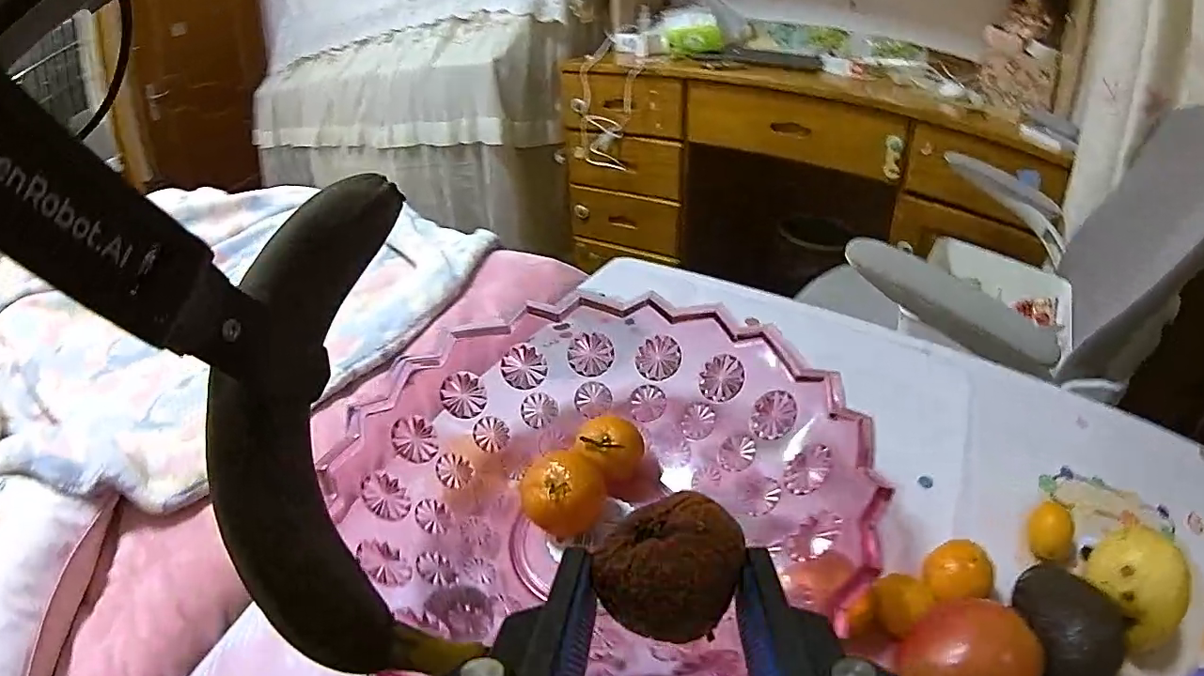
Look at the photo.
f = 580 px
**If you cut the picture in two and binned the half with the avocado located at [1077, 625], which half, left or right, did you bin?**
Right

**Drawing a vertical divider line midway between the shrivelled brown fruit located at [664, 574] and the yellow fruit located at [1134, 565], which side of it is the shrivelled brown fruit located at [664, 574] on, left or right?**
Left

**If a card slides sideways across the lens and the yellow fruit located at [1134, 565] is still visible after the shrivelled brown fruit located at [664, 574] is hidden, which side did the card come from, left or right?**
Left

